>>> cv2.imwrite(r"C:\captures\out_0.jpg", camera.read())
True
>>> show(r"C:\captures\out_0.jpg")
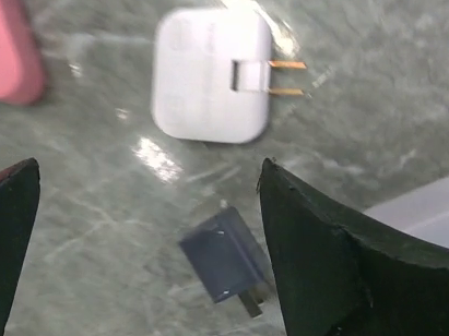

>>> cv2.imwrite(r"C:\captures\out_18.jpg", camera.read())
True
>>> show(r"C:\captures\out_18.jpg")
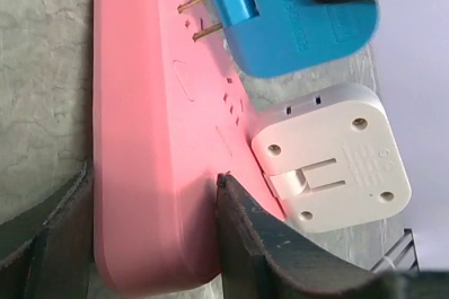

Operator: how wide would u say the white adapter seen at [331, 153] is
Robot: 5.7 cm.
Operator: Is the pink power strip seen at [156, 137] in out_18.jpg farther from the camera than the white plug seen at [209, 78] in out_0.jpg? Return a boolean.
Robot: False
